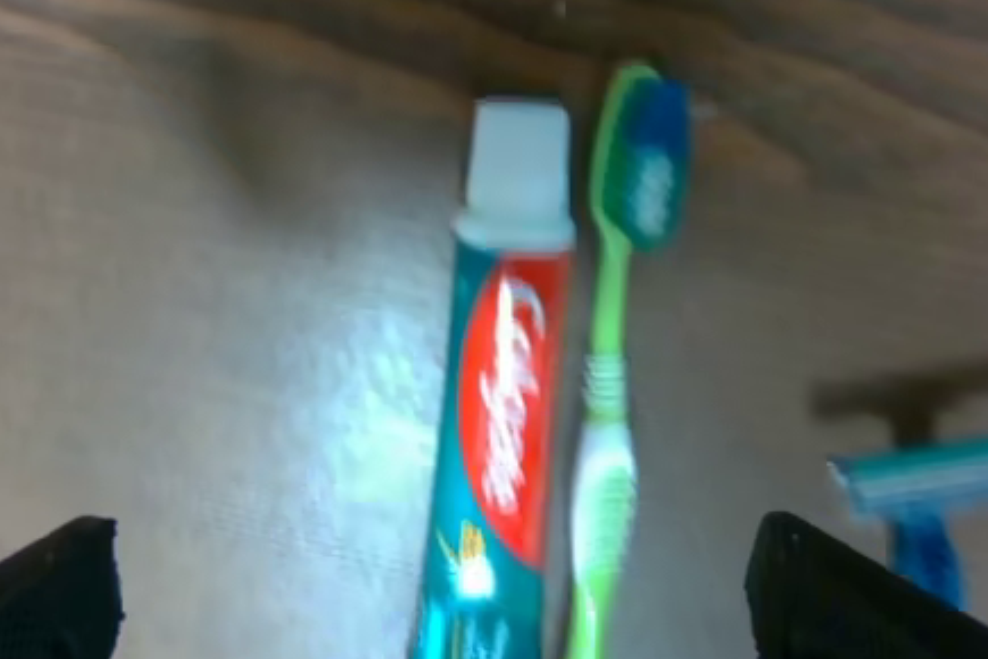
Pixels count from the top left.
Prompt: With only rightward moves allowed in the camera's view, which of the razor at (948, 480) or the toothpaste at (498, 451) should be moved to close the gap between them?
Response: The toothpaste.

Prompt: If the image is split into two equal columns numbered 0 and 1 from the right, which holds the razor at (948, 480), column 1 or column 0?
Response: Column 0.

